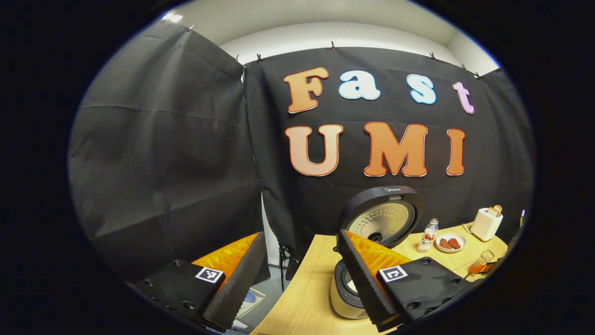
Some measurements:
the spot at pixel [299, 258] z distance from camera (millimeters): 1113
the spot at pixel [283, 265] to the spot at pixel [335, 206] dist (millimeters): 886
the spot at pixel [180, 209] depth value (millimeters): 450
